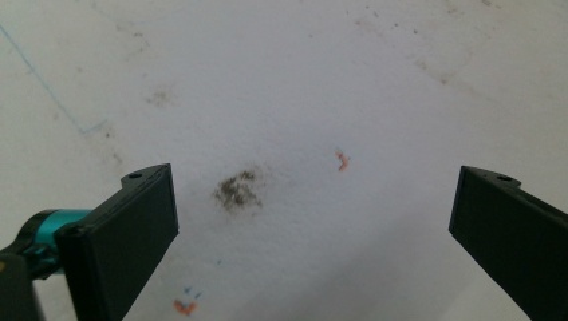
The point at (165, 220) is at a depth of 3.4 inches.
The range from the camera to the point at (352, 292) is 4.8 inches.
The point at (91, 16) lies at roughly 7.4 inches from the camera.
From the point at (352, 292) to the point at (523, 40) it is 8.5 inches.
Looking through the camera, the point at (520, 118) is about 6.8 inches away.
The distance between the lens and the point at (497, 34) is 8.2 inches.
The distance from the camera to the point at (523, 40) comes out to 8.1 inches.
